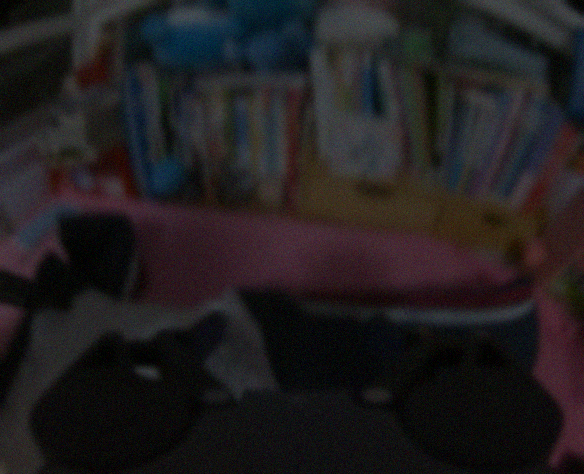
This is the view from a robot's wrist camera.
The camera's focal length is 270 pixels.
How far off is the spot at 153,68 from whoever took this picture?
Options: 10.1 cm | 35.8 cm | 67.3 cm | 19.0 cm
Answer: 35.8 cm
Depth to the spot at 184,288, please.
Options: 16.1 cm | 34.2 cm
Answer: 34.2 cm
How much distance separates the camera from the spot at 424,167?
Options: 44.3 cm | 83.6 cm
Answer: 44.3 cm
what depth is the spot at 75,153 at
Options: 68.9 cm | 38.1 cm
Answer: 38.1 cm
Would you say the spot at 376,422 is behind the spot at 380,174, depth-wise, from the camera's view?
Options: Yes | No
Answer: No
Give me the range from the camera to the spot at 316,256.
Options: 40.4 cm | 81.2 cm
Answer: 40.4 cm
